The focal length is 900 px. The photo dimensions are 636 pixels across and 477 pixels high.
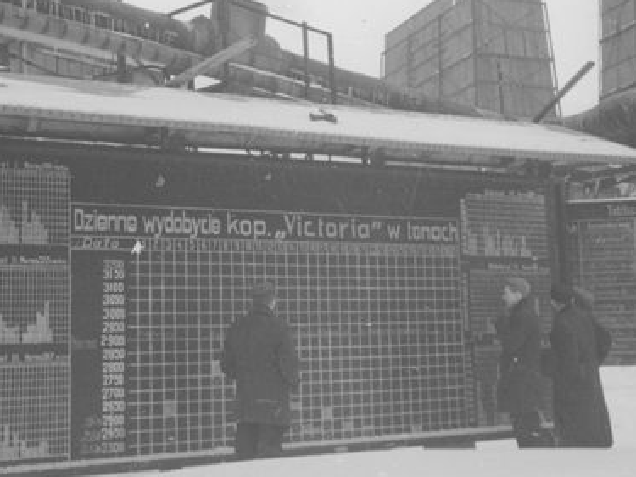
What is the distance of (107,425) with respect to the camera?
24.0 feet

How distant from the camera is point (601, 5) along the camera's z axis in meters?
41.3

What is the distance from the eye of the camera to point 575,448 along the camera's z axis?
26.9 ft

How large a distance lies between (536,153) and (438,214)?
112cm

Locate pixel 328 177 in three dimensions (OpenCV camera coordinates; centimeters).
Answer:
(10, -57, 839)

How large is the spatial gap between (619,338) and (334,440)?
367cm

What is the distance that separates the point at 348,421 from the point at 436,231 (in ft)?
6.73

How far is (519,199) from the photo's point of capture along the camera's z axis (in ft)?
30.3

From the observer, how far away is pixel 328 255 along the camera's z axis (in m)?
8.31

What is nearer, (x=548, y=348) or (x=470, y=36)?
(x=548, y=348)

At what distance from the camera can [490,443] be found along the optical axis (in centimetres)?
960

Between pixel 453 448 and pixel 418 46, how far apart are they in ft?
128

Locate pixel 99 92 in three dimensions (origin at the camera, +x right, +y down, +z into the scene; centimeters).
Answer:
(-187, -125, 788)

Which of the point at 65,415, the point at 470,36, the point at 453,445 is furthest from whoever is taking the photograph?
the point at 470,36

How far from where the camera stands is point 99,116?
23.1 feet

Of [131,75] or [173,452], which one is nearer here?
[173,452]

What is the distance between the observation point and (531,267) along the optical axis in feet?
30.1

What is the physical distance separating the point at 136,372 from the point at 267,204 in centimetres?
188

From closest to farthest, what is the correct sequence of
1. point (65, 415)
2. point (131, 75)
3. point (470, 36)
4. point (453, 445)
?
point (65, 415), point (453, 445), point (131, 75), point (470, 36)

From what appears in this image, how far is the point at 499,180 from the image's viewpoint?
9.14 metres

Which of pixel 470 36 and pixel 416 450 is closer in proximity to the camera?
pixel 416 450

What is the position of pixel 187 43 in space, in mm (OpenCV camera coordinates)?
(-1956, -2937, 13725)

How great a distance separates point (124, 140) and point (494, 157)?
364 centimetres
